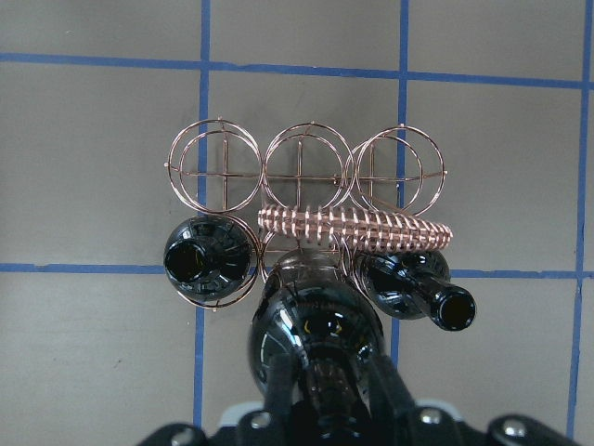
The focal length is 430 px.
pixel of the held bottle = (316, 321)
